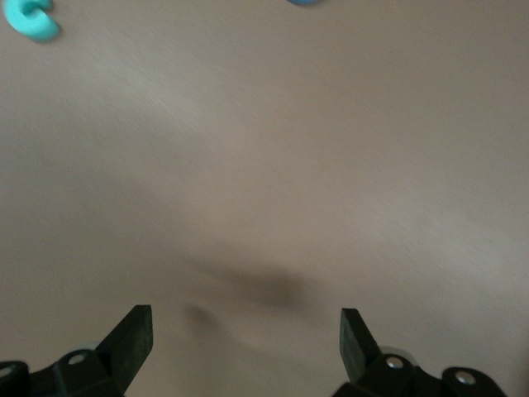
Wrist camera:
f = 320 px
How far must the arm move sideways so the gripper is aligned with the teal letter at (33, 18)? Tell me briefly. 4.6 in left or so.
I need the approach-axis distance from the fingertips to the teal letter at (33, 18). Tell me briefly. Still 0.8 in.
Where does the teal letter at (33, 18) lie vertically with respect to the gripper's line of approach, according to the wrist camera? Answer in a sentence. That's 6.3 in up, gripper frame.
